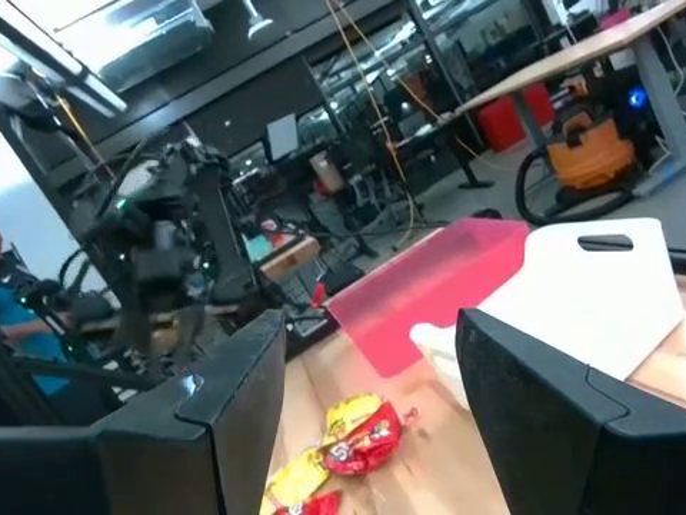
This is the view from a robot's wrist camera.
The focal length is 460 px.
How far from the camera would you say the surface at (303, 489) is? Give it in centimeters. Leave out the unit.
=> 42.2
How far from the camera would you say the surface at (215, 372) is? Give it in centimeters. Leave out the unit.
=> 7.3
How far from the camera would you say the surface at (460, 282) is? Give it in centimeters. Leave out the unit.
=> 53.5
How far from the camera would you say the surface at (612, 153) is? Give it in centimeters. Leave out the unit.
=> 275.2
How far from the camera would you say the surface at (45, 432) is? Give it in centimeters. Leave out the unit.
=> 3.4
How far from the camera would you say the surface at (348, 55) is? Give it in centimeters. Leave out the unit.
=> 413.2
